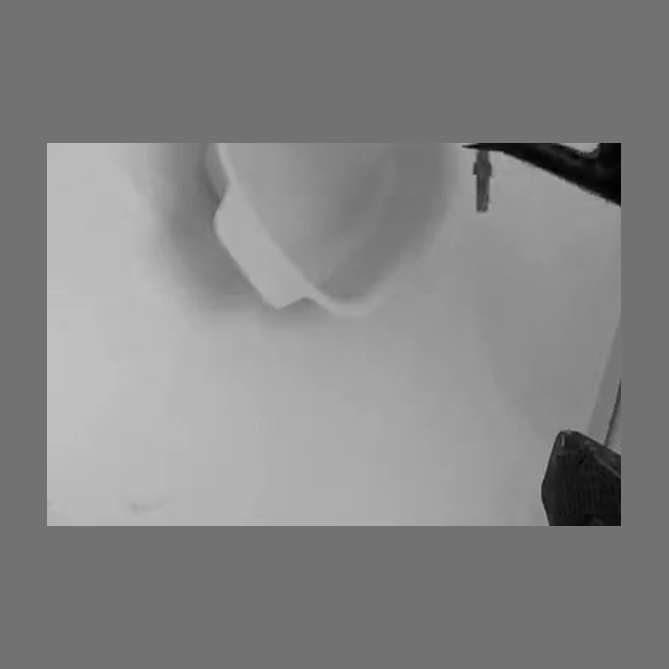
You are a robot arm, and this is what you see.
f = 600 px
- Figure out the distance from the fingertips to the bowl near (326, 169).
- 30.4 centimetres
